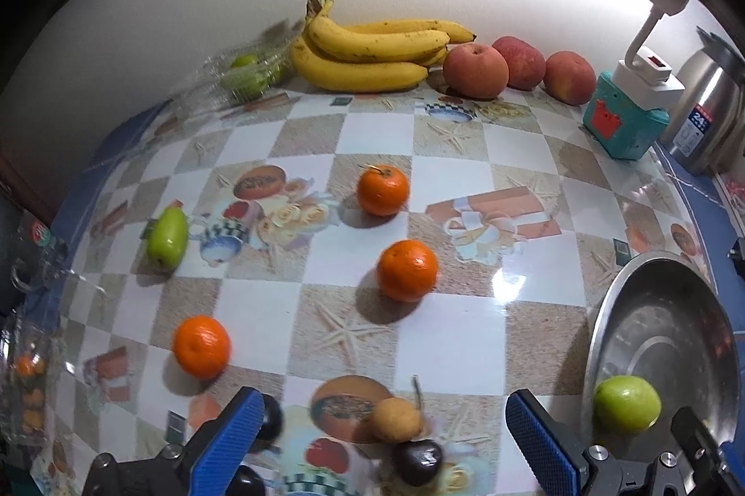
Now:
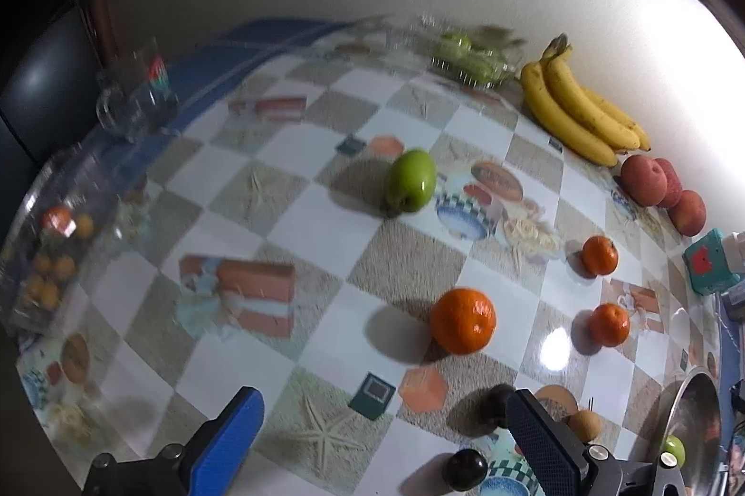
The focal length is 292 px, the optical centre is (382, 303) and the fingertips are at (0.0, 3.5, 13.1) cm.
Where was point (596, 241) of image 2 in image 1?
[362, 180]
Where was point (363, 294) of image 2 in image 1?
[159, 350]
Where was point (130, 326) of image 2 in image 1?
[74, 421]
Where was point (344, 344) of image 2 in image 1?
[153, 393]
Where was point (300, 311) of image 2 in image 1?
[131, 378]
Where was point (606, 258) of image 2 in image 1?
[378, 192]
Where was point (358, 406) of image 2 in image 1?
[169, 438]
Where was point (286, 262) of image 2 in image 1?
[121, 345]
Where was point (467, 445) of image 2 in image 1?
[246, 462]
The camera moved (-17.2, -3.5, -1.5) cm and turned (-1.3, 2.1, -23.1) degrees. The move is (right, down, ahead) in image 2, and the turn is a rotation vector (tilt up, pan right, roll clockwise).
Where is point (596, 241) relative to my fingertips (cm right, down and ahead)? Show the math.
Match in image 1: (362, 180)
Lens distortion: too large to triangulate
Depth: about 19.9 cm
Right of the camera: about 18.5 cm
Down from the camera: about -5.4 cm
Offset = (right, down, depth) - fingertips = (18.5, -5.4, 19.9) - (0.0, 3.5, 13.1) = (18.5, -8.9, 6.8) cm
If I closed now, would that point be between the fingertips? no
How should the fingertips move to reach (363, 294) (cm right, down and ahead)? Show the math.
Match in image 1: (159, 350)
Lens distortion: too large to triangulate
Depth: about 18.7 cm
Right of the camera = (x - centre x) * depth / focal length = (363 - 382) * 18.7 / 292 = -1.2 cm
Down from the camera = (y - centre y) * depth / focal length = (294 - 303) * 18.7 / 292 = -0.6 cm
Offset = (right, down, depth) - fingertips = (-1.2, -0.6, 18.7) - (0.0, 3.5, 13.1) = (-1.2, -4.1, 5.6) cm
If I closed now, would that point be between the fingertips? no
